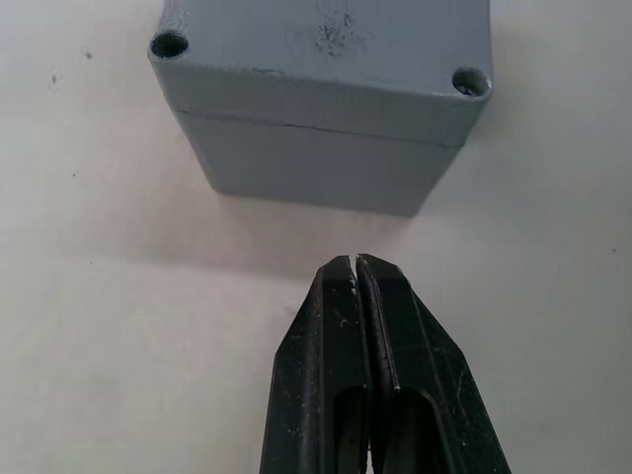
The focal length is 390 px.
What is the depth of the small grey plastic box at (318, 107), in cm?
8.9
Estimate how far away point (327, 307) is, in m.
0.071
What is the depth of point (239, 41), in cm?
8.3
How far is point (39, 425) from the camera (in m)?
0.105
